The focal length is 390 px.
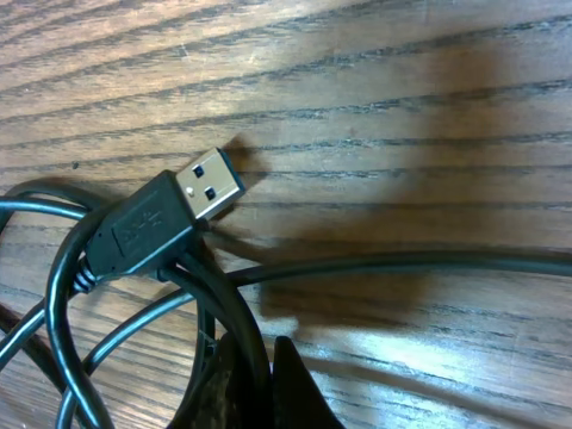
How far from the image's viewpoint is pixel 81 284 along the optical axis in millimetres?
91

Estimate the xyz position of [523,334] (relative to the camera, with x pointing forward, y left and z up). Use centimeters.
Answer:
(8.8, -5.3, -2.7)

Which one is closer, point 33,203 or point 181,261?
point 181,261

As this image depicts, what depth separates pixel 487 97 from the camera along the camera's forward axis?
7.6cm

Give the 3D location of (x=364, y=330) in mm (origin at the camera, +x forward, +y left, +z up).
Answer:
(99, -20, -30)

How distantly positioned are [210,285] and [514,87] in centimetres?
7.3

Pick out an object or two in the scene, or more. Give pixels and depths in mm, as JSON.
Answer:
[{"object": "USB plug", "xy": [203, 185], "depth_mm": 83}]

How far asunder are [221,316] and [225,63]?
0.06m

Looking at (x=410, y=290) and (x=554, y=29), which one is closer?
(x=554, y=29)

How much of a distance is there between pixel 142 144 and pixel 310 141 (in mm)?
47

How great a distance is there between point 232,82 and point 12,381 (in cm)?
16.1

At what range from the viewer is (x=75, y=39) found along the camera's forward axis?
99 mm

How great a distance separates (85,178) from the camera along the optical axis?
0.11 metres

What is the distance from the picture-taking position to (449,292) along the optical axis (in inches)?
3.54

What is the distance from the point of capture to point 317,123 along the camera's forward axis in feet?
0.28

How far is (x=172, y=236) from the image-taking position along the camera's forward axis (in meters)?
0.08

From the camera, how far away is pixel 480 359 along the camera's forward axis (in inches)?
3.64

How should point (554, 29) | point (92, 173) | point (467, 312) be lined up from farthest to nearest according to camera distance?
1. point (92, 173)
2. point (467, 312)
3. point (554, 29)
